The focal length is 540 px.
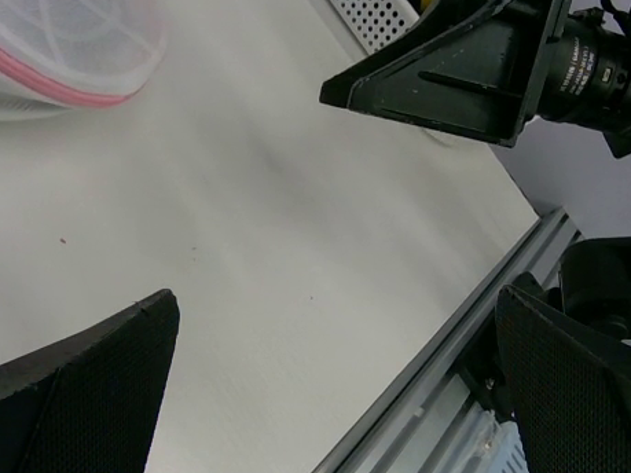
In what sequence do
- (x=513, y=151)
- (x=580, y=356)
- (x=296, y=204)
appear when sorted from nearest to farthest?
(x=580, y=356)
(x=296, y=204)
(x=513, y=151)

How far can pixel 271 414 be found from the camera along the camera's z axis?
354 mm

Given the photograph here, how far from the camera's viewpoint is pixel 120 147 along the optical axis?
37.7 cm

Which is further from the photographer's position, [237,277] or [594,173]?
[594,173]

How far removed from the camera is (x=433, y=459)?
416mm

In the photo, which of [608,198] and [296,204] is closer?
[296,204]

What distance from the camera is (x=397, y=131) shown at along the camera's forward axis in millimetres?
599

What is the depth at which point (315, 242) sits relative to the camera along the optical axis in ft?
1.47

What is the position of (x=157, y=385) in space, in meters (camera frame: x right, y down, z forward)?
(-0.039, 0.036, 0.133)

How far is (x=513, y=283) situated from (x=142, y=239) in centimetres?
41.3

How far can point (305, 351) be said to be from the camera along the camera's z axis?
1.290 feet

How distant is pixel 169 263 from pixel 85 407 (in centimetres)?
26.9

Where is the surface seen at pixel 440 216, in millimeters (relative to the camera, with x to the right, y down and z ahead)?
(134, -21, 573)

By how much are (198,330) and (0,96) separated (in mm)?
173

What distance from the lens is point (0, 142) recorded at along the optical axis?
32.9 centimetres

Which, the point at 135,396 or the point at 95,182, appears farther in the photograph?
the point at 95,182

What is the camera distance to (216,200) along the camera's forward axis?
16.00 inches

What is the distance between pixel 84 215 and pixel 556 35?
0.28 metres

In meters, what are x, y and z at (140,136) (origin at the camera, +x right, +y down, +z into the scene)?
(-0.126, -0.072, 0.391)

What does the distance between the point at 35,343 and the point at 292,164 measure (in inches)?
9.94

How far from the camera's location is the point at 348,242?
470 millimetres

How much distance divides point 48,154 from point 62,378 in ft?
0.97

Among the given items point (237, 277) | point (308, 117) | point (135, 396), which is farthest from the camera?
point (308, 117)
